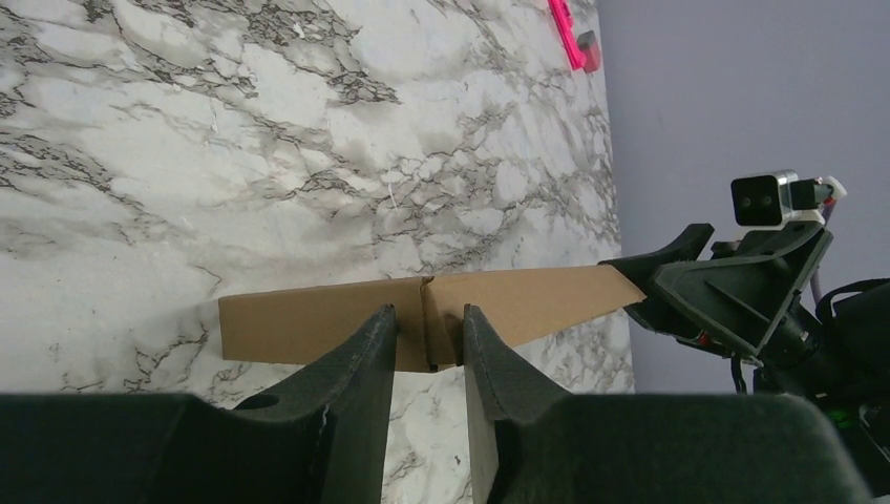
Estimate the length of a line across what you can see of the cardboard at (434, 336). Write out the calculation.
Real size ≈ 3.0 cm
Edge pixels: (429, 277), (437, 370)
Size in pixels = sqrt((437 - 429)^2 + (370 - 277)^2) = 93 px
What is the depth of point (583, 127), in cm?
67.9
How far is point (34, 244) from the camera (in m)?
0.168
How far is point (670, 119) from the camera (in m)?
0.770
